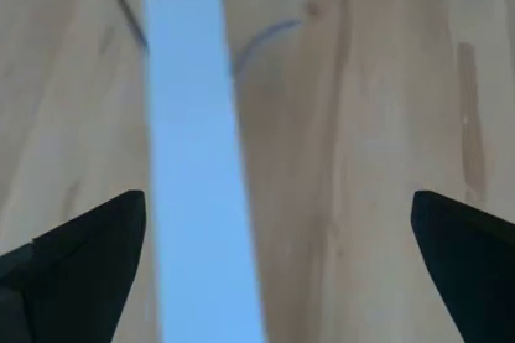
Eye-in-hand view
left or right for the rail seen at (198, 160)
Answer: left
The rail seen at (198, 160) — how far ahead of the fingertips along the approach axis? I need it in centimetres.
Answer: 11.0
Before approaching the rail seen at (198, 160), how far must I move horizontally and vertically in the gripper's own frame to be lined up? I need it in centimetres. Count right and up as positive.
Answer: [-3.7, -2.9]
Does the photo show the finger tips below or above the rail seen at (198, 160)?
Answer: below
